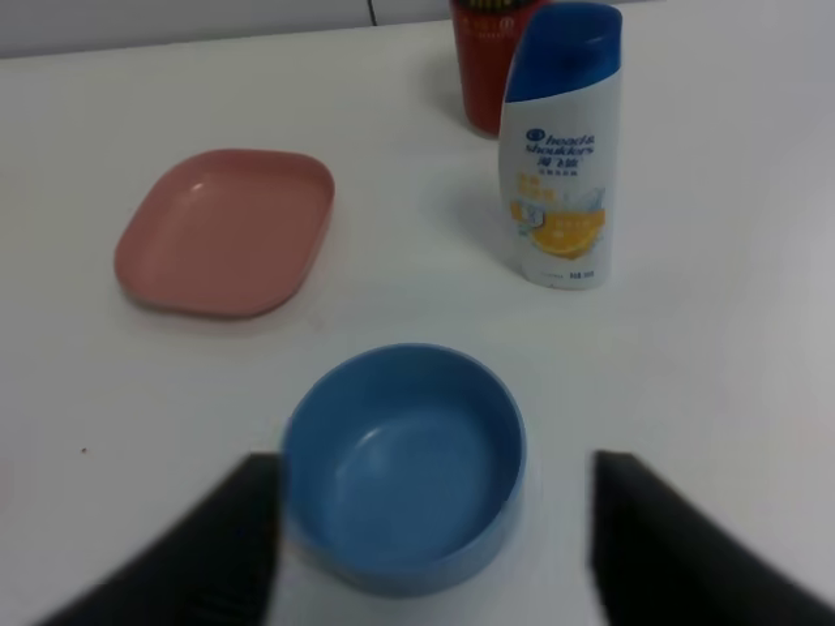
### Tell the distance of the fingers tips to the blue bowl near (x=405, y=444). In cm, please.
roughly 29.3 cm

### What depth does the camera see the pink bowl near (x=222, y=241) at, in cm?
roughly 52.6 cm

### how far left or right do the fingers have to go to be in line with the pink bowl near (x=222, y=241)
In cm, please.
left by 12.1 cm

